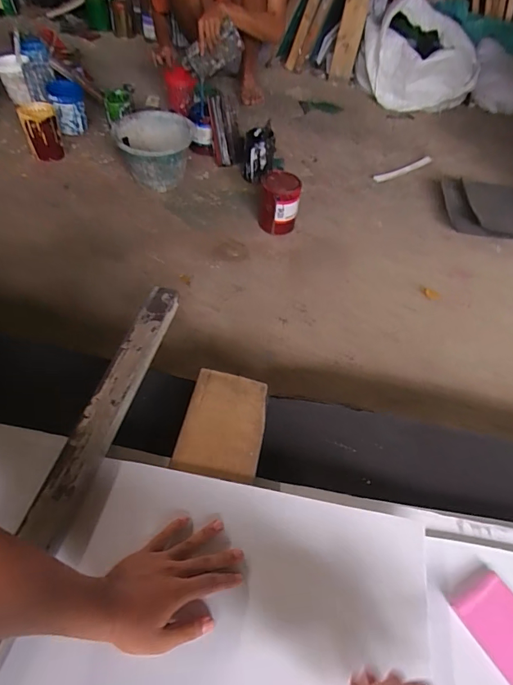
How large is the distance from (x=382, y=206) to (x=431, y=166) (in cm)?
33.7

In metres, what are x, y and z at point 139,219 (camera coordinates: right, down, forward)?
(-0.343, -0.359, 1.182)

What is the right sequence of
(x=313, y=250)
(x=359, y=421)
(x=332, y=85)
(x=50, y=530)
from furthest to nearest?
(x=332, y=85), (x=313, y=250), (x=359, y=421), (x=50, y=530)

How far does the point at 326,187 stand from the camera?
1326mm

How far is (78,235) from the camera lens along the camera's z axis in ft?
3.69

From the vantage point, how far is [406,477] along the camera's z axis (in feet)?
2.20

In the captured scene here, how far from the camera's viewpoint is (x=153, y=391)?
0.69m

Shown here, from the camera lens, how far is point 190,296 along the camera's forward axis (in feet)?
3.34

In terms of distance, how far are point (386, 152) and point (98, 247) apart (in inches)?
41.80

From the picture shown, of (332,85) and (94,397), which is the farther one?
(332,85)

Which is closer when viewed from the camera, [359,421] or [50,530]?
[50,530]

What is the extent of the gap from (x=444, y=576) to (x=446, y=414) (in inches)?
15.81

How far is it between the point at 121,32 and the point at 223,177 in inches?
42.47

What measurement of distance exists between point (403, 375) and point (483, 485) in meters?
0.31

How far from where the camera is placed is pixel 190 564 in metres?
0.48

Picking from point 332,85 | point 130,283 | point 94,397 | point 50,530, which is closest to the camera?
point 50,530

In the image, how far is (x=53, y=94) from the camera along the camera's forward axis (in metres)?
1.28

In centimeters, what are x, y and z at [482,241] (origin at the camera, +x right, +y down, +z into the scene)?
(65.2, -29.1, 119.7)

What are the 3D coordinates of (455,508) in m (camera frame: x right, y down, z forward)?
(0.320, 0.267, 0.648)

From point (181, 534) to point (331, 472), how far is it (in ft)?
0.91

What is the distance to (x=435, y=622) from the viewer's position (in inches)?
19.50

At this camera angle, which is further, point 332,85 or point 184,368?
point 332,85

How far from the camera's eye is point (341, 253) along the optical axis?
3.760 feet
